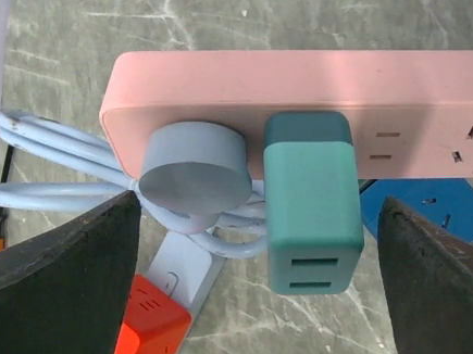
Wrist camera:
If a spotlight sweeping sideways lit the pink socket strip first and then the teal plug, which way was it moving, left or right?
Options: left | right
left

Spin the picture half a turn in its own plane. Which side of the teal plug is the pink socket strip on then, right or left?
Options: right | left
left

